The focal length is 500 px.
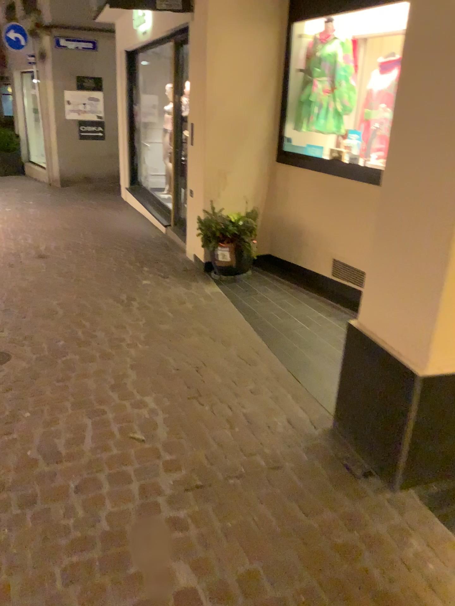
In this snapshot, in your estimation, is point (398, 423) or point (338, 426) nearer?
point (398, 423)

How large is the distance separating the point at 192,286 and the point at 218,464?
2442mm

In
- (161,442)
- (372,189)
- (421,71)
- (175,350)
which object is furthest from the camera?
(372,189)

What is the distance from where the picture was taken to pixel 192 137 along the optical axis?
4508 mm

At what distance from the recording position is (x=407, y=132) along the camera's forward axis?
5.72 ft

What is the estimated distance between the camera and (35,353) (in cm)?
313

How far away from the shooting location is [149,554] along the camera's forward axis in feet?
5.39

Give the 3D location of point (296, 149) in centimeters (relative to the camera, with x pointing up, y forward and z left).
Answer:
(131, 448, -62)

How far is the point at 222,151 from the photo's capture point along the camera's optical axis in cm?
454

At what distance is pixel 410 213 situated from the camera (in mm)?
1777

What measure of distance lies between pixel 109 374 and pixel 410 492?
5.56 feet

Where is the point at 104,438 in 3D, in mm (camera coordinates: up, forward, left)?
(-637, 2258, 550)

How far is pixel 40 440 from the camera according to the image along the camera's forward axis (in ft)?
7.37

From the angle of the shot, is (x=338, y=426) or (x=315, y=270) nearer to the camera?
(x=338, y=426)

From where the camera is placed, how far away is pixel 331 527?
1.74m

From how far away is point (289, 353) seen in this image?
123 inches

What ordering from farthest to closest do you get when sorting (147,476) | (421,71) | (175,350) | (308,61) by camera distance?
(308,61)
(175,350)
(147,476)
(421,71)

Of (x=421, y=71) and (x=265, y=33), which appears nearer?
(x=421, y=71)

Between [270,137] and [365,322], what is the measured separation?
9.97ft

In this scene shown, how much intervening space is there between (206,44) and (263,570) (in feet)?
13.1

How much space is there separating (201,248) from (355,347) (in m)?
2.76

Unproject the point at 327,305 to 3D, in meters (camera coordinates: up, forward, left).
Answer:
(-0.07, 3.92, -0.78)

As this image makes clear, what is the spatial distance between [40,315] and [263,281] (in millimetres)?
1903
